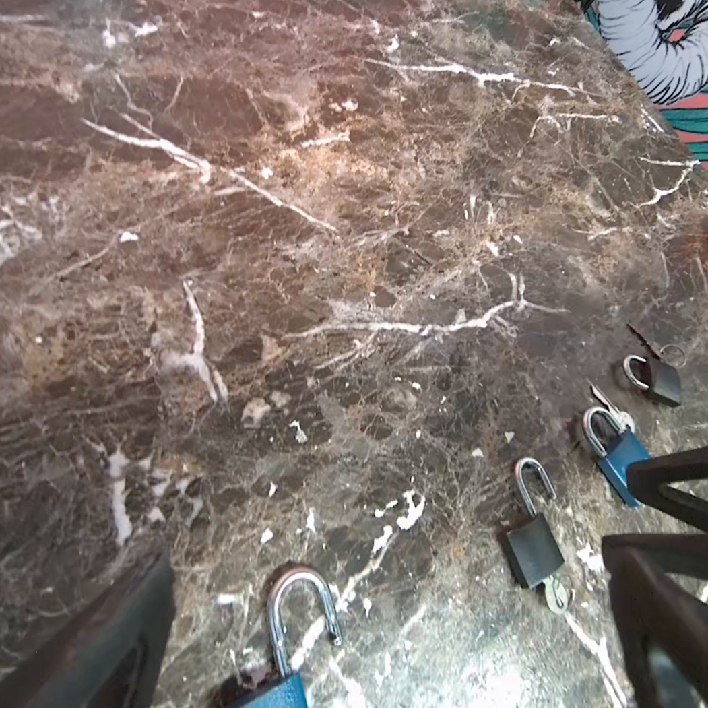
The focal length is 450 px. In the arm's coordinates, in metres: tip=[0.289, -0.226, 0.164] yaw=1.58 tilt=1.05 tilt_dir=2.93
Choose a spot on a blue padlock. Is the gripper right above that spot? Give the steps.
Blue padlock: pixel (285, 699)
Going straight down, the gripper lands at: (271, 596)
Gap right in the picture ≈ 0.010 m
Gap up in the picture ≈ -0.035 m
Picture right, in the arm's axes = (cos(yaw), sin(yaw)) = (cos(1.58), sin(1.58)) = (-0.009, 1.000)
Picture up, in the arm's axes = (-sin(yaw), cos(yaw)) = (-1.000, -0.009)
Move = gap right × picture right + gap up × picture up = 0.010 × (-0.009, 1.000) + (-0.035) × (-1.000, -0.009) = (0.035, 0.010) m
New position = tip + move = (0.289, -0.226) + (0.035, 0.010) = (0.324, -0.216) m
Length of the move = √(0.035² + 0.010²) = 0.036 m
Lined up (within 0.02 m)? 0.036 ≥ 0.02, so no
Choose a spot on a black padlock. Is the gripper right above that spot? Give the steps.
Black padlock: pixel (658, 379)
Going straight down, the gripper lands at: (271, 596)
Gap right in the picture ≈ 0.281 m
Gap up in the picture ≈ 0.137 m
Picture right, in the arm's axes = (cos(yaw), sin(yaw)) = (cos(1.58), sin(1.58)) = (-0.009, 1.000)
Picture up, in the arm's axes = (-sin(yaw), cos(yaw)) = (-1.000, -0.009)
Move = gap right × picture right + gap up × picture up = 0.281 × (-0.009, 1.000) + 0.137 × (-1.000, -0.009) = (-0.140, 0.280) m
New position = tip + move = (0.289, -0.226) + (-0.140, 0.280) = (0.149, 0.054) m
Length of the move = √((-0.140)² + 0.280²) = 0.313 m
Lined up (within 0.02 m)? 0.313 ≥ 0.02, so no
